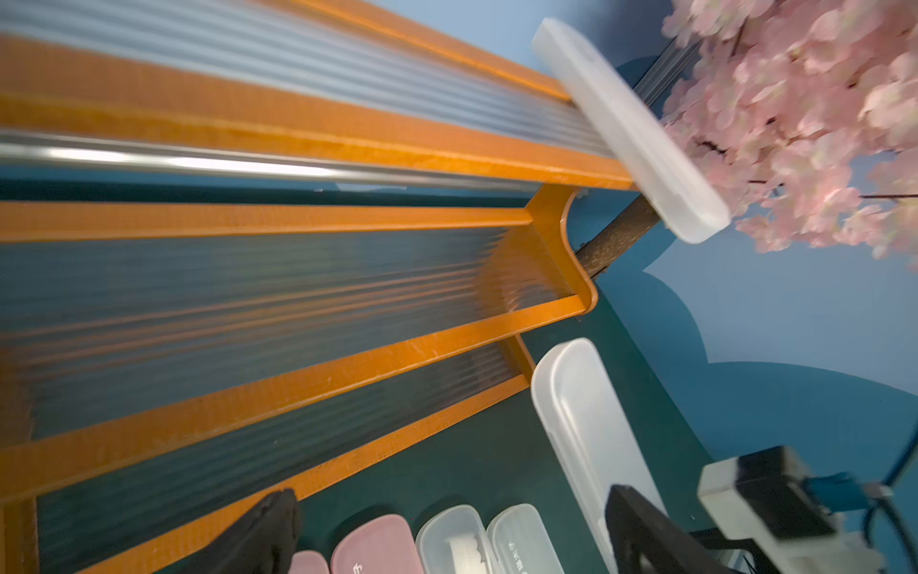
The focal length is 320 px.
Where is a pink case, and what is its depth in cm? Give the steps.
Position in the image: (377, 548)
Endpoints: (338, 544), (414, 544)
Size in the image = 414 - 338 = 76 px
True size ≈ 7.0 cm
Distance = focal length × true size / size in the image = 320 × 7.0 / 76 = 29.5 cm
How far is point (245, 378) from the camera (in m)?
0.185
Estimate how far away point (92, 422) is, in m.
0.149
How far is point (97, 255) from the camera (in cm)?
17.7
